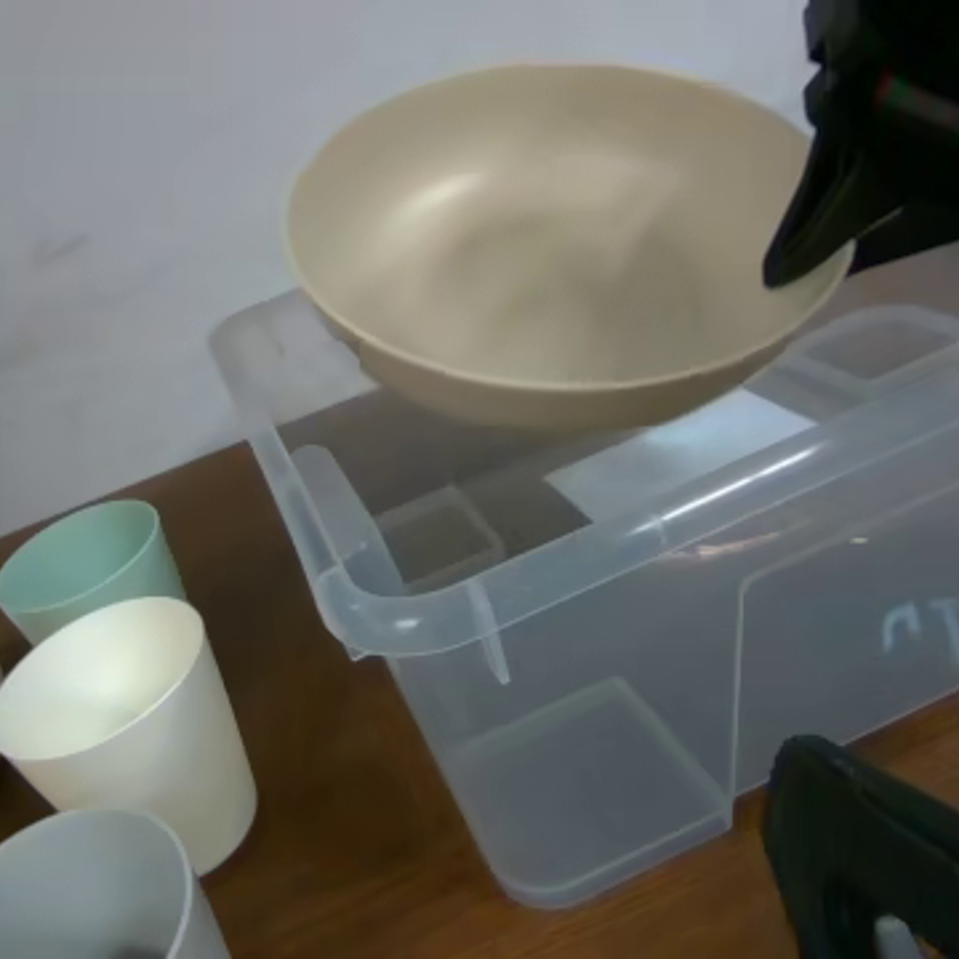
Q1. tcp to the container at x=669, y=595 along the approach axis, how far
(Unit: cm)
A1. ~10.3 cm

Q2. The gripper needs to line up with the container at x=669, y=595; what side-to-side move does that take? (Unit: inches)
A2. 2.9 in right

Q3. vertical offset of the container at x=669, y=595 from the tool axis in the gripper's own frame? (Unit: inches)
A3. 1.7 in down

